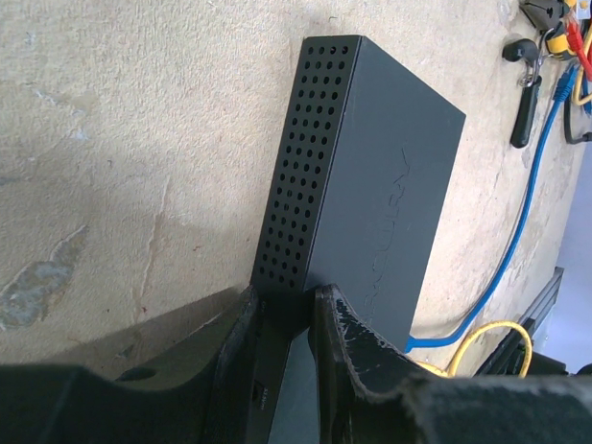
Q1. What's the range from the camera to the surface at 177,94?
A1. Depth: 11.7 centimetres.

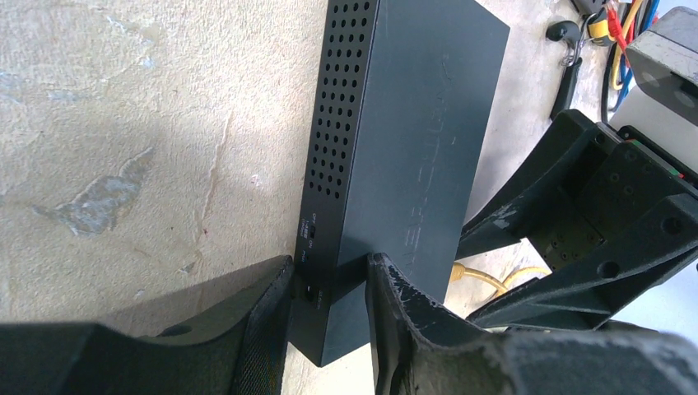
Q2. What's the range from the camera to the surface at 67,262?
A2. Depth: 9.3 centimetres.

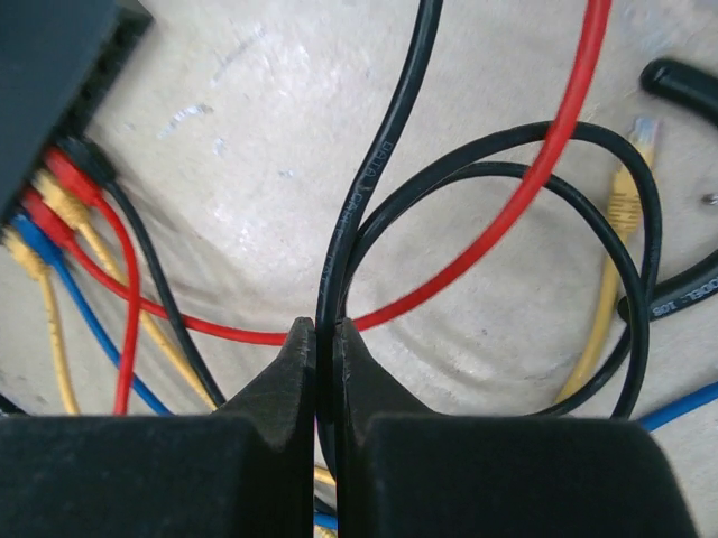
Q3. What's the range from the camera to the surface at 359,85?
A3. Depth: 21.3 centimetres.

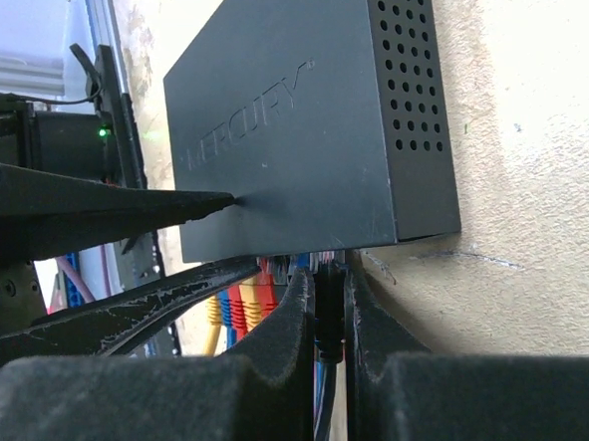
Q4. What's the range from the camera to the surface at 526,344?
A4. Depth: 9.8 centimetres.

